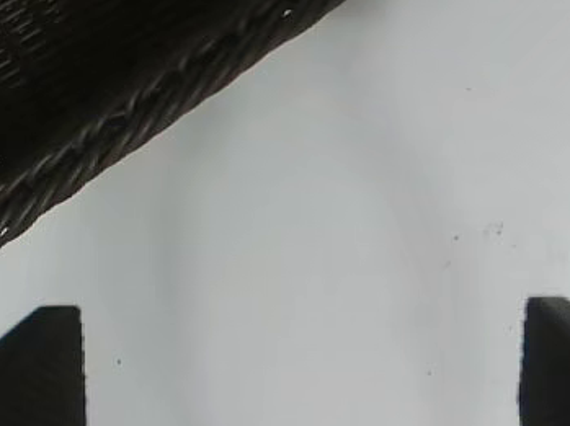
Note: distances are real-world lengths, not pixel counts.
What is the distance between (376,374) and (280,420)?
4.6cm

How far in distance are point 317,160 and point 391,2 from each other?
6.9cm

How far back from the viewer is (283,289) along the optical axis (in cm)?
34.8

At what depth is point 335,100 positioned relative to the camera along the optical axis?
13.13 inches

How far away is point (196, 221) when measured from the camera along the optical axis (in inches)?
13.94

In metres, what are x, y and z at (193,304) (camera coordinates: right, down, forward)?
(-0.039, 0.039, 0.359)

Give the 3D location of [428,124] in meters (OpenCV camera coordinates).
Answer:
(0.056, -0.035, 0.326)

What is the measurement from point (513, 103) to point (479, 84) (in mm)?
15

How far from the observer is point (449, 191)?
1.073ft

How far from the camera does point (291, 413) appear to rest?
0.35m

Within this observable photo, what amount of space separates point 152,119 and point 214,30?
0.03 m

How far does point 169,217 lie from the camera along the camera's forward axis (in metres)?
0.36

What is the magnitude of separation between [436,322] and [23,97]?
0.20 metres

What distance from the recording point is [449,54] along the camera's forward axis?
1.052 feet

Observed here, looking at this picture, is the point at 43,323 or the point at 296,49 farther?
the point at 296,49

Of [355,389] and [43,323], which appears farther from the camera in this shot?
[355,389]

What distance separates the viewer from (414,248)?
1.093 feet

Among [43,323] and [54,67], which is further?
[54,67]

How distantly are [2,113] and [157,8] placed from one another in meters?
0.09

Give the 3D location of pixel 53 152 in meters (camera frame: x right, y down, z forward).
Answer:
(-0.072, -0.019, 0.260)

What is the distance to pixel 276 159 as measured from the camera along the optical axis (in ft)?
1.12
